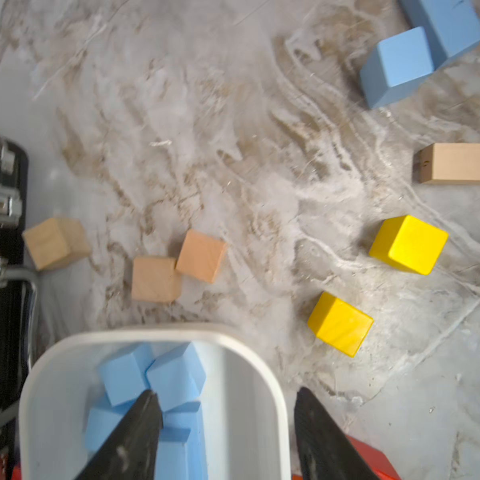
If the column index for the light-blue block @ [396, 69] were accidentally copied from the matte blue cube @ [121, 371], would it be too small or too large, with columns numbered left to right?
too small
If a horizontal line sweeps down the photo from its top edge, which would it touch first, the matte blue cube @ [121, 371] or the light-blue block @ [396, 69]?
the light-blue block
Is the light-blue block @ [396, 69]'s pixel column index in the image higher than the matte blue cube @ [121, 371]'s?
yes
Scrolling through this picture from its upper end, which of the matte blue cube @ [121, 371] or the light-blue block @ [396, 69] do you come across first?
the light-blue block
